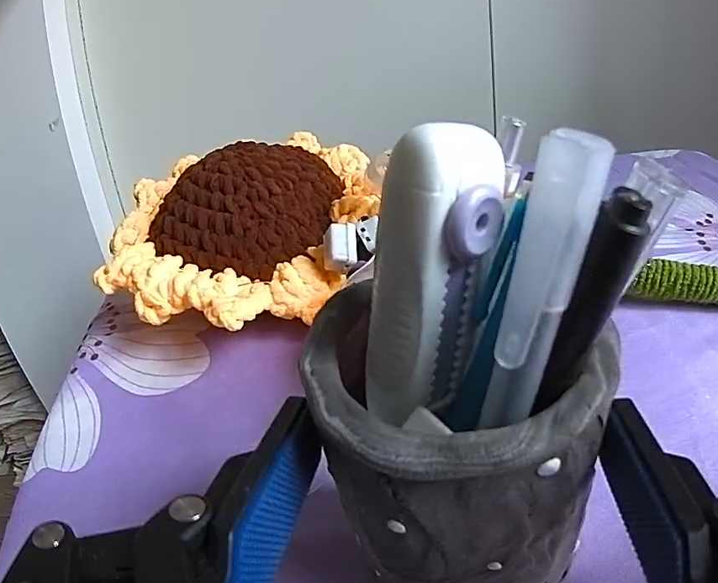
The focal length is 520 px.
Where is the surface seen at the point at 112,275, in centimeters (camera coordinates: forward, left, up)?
(28.6, 15.0, 0.8)

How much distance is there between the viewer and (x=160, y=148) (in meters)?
0.617

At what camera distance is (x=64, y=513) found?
0.640 ft

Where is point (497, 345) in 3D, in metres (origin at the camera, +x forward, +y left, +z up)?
(0.084, -0.023, -0.009)

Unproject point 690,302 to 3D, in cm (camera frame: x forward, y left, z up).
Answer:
(25.1, -18.8, -0.8)

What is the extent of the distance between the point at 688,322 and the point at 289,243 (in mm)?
227

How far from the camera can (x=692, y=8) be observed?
571mm

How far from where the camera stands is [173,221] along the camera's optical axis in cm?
29.8

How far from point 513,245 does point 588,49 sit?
2.229ft

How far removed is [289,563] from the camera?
166 millimetres

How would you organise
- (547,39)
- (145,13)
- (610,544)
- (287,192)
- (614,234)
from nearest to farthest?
(614,234) < (610,544) < (287,192) < (145,13) < (547,39)

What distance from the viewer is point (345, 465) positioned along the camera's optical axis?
0.314 ft

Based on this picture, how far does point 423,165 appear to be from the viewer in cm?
7.4

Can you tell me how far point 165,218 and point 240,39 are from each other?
1.194ft

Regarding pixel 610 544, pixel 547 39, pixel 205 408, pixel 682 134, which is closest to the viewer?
pixel 610 544

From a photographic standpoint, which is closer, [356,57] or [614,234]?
[614,234]

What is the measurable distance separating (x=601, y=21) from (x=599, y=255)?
69.1 cm

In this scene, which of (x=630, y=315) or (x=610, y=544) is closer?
(x=610, y=544)

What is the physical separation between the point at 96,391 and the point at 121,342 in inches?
1.78

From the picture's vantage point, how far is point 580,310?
0.078 metres

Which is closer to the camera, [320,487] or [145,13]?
[320,487]

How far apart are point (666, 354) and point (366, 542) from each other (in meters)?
0.187

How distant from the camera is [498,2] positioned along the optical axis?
565 mm
